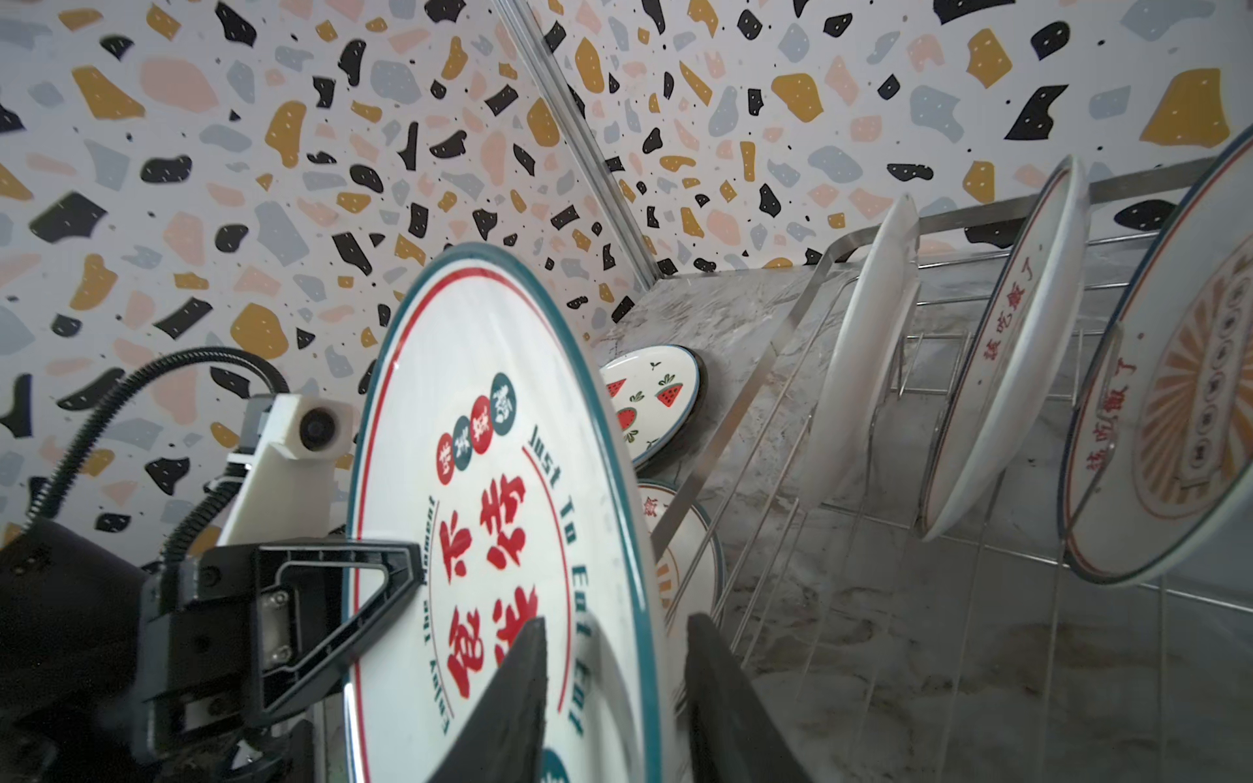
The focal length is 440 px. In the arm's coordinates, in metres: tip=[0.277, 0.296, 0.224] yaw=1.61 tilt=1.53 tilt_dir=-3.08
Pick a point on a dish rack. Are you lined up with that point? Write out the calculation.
Dish rack: pixel (968, 664)
Where the gripper would land, going straight down: (612, 638)
Gap right in the image: about 0.093 m
Gap up in the image: about 0.069 m (measured in the arm's xy plane; from this camera angle, the point appears below the landing spot)
Image right, in the arm's axes = (cos(yaw), sin(yaw)) = (cos(1.61), sin(1.61)) = (-0.039, 0.999)
Image up, in the arm's axes = (-sin(yaw), cos(yaw)) = (-0.999, -0.039)
Move = gap right * image right + gap up * image up = 0.093 * (-0.039, 0.999) + 0.069 * (-0.999, -0.039) = (-0.073, 0.090) m
Target = tip + move = (0.277, 0.296) + (-0.073, 0.090) = (0.204, 0.386) m
Length of the move = sqrt((-0.073)^2 + 0.090^2) = 0.116 m
Lined up (within 0.02 m)? 0.116 >= 0.02, so no
